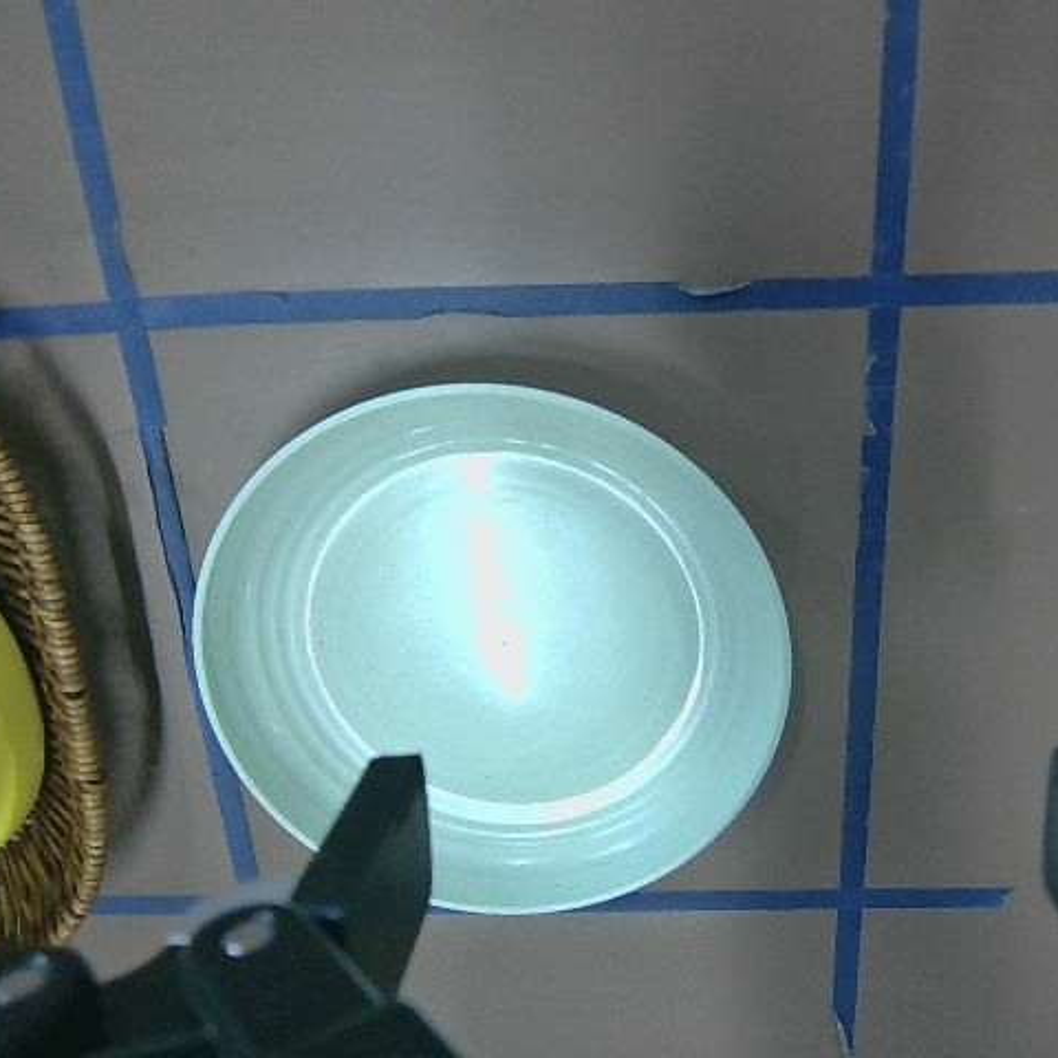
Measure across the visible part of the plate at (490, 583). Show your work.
True size ~ 19.5 cm
Opposite edges: (221, 520), (766, 769)
Size in the image = sqrt((766 - 221)**2 + (769 - 520)**2) = 599 px
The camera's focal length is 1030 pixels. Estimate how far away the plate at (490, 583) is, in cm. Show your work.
Distance = focal length * true size / size in the image = 1030 * 19.5 / 599 = 33.5 cm
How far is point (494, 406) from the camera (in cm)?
31.1
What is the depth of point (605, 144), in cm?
30.2
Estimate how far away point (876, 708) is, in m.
0.371
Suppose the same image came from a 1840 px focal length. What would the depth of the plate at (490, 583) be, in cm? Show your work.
Distance = focal length * true size / size in the image = 1840 * 19.5 / 599 = 59.9 cm
